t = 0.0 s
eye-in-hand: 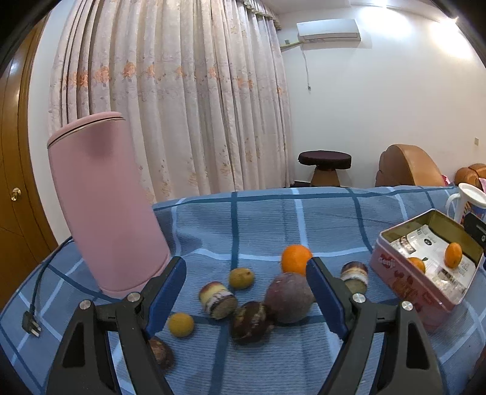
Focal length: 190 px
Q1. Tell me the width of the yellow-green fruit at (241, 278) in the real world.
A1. 3.0 cm

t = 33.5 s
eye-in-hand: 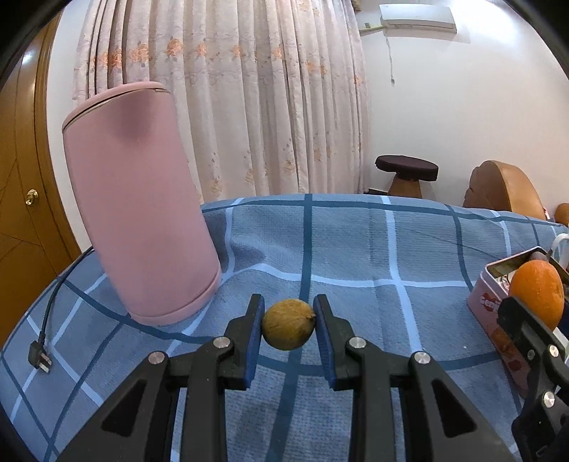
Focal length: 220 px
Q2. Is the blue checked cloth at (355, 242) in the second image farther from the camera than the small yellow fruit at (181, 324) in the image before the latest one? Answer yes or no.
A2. yes

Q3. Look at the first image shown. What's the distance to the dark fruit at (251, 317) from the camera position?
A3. 13.8 cm

